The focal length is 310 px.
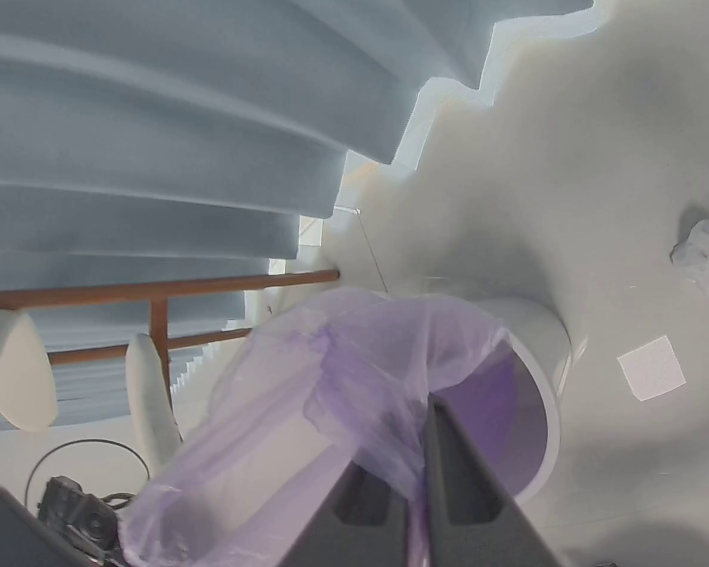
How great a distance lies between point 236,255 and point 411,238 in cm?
38.3

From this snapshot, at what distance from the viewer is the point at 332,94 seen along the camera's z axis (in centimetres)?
39.8

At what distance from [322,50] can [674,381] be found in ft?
2.135

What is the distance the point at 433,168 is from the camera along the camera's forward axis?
0.519m

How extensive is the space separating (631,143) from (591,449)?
0.446 meters

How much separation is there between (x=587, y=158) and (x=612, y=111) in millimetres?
81

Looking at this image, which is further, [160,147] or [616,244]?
[160,147]

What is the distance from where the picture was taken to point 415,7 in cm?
26.4

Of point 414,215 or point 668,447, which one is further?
point 414,215

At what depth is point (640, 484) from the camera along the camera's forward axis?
280 mm

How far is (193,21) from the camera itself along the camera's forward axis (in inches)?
9.91

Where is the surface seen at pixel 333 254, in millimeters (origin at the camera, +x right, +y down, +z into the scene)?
(-49, -67, 727)

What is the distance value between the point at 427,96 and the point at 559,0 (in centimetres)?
29.2

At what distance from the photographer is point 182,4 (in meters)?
0.235

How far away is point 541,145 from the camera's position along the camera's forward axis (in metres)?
0.376

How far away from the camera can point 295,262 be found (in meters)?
0.843

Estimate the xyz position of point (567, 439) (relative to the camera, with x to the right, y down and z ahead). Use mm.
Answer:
(304, 246, 369)

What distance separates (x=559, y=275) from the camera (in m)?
0.382

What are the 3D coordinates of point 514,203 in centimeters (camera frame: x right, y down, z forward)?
(24.2, -12.1, 42.0)

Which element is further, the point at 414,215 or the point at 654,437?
the point at 414,215

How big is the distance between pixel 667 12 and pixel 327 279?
0.798 meters
